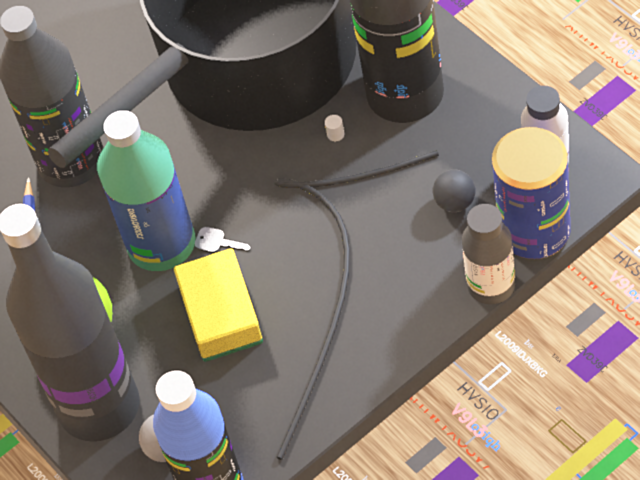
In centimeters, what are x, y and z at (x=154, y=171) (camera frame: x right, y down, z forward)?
(-14.6, -6.0, 183.9)

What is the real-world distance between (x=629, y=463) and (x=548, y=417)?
0.375 feet

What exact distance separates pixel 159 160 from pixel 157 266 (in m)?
0.14

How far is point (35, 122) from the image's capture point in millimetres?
1928

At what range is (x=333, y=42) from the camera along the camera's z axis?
1978 mm

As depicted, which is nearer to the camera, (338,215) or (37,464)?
(338,215)

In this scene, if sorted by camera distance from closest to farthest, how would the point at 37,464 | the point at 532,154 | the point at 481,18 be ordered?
1. the point at 532,154
2. the point at 37,464
3. the point at 481,18

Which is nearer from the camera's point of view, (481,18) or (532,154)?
(532,154)

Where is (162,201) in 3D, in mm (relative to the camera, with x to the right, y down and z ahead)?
(-141, -35, 1867)

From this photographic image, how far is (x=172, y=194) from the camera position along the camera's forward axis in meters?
1.88

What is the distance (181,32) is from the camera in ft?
6.89

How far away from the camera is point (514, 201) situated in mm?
1830

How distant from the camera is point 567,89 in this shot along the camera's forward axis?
9.154ft

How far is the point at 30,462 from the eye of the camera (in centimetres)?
257.9

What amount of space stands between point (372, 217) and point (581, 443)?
664 mm

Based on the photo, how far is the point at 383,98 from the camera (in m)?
1.98

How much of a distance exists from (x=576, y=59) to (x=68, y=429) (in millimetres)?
1191
